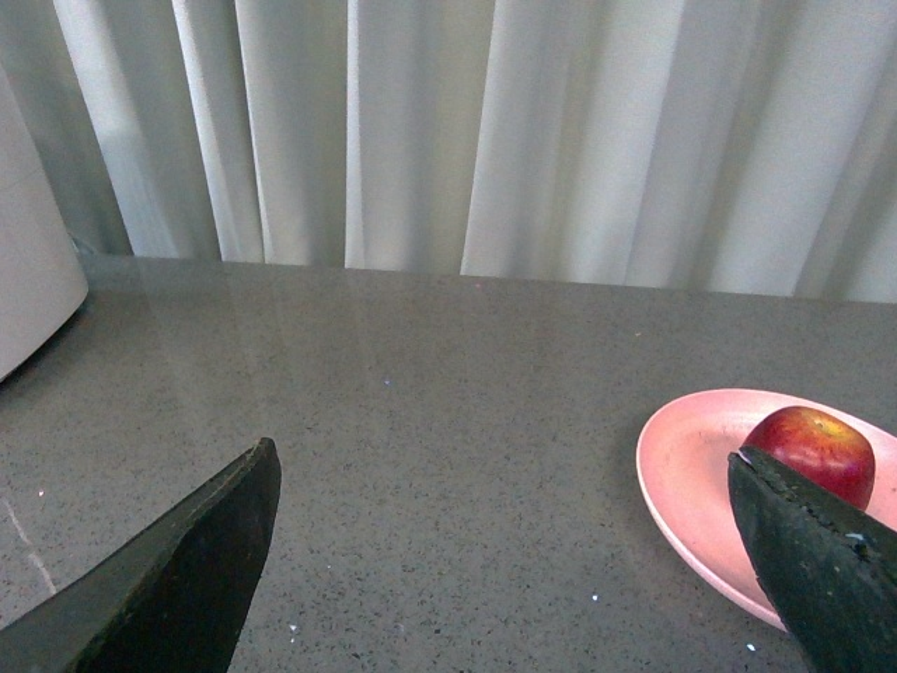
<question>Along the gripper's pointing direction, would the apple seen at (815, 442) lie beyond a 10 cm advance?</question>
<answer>Yes</answer>
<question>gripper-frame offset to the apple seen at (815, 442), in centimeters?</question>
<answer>right 22.7; down 16.2; forward 19.9</answer>
